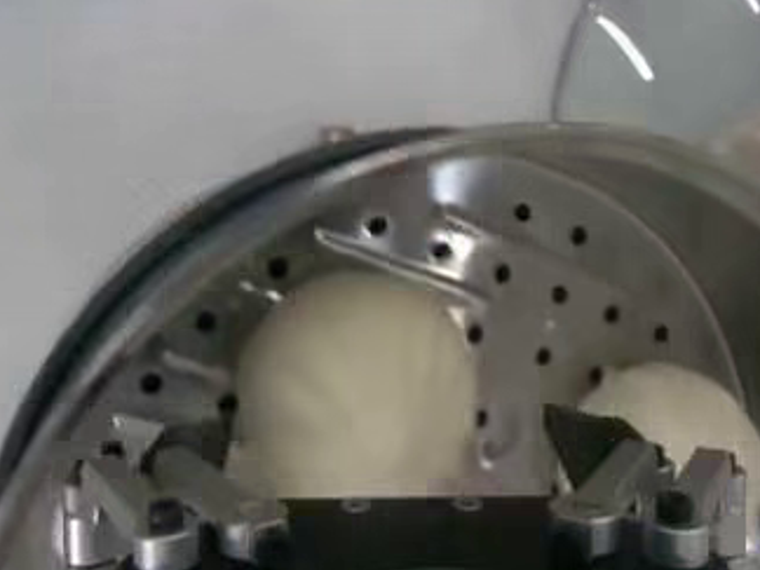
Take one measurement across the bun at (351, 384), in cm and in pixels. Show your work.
Actual size ≈ 7.9 cm
Edges: (235, 384), (477, 384)
Size in the image = 477 − 235 = 242 px
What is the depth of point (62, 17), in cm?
36.1
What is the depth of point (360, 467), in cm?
23.9
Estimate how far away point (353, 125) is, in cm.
40.6
